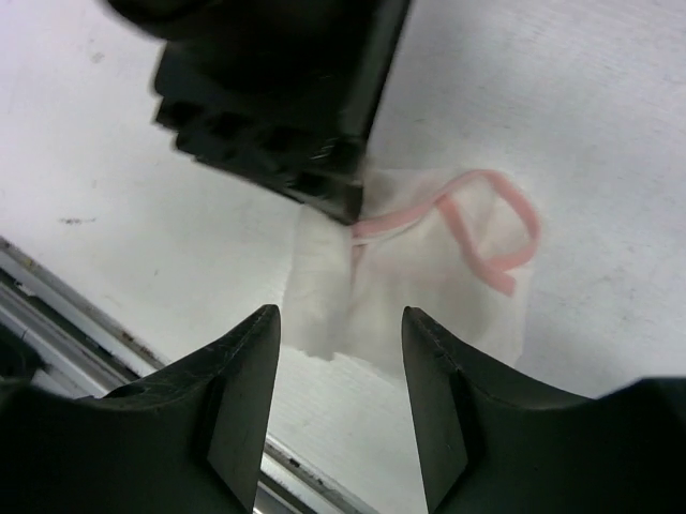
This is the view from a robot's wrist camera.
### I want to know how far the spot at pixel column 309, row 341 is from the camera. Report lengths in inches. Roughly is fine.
9 in.

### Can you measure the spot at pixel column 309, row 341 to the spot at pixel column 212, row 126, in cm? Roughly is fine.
14 cm.

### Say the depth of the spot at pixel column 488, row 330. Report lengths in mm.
210 mm.

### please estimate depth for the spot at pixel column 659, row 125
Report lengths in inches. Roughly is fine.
8 in.

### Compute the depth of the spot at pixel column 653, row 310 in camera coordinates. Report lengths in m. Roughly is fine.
0.19 m.

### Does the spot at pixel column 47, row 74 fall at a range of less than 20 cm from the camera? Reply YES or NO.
NO.

